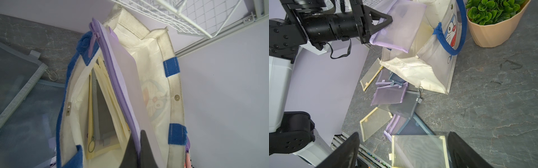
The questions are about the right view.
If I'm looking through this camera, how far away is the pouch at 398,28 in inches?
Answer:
10.3 inches.
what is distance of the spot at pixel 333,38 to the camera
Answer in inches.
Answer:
8.6 inches.
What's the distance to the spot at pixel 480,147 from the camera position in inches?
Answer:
11.7 inches.
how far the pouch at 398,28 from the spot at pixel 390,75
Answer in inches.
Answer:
13.4 inches.
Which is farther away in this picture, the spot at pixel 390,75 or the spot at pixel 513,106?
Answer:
The spot at pixel 390,75.
